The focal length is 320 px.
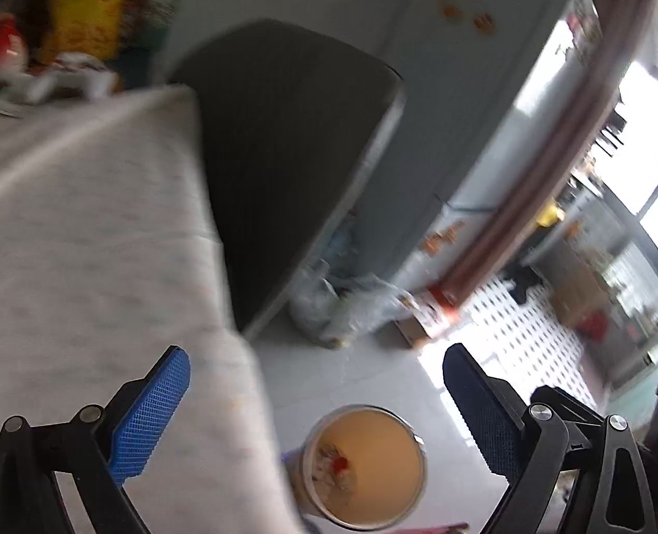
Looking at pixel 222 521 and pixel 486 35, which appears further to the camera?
pixel 486 35

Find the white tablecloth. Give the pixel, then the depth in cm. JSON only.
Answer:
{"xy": [73, 237], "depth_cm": 18.9}

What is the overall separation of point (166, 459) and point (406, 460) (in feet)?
1.789

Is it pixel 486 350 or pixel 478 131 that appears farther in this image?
pixel 486 350

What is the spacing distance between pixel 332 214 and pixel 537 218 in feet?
3.485

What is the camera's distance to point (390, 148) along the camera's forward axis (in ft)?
3.310

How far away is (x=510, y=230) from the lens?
3.703 feet

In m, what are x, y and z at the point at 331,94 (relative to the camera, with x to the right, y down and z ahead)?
(0.005, -0.259, 0.429)

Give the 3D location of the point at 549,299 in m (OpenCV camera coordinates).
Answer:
(1.822, 0.275, 2.158)

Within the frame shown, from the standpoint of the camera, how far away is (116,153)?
0.889 feet

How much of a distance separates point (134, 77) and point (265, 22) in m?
0.274

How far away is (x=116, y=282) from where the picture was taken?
18.7cm

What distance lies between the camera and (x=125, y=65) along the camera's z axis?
45.8 centimetres

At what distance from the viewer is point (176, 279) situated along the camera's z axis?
0.692 feet

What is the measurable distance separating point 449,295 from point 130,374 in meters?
1.415

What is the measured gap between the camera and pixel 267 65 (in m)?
0.479

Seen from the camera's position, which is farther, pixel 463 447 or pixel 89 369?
pixel 463 447

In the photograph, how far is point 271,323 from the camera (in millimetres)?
1063
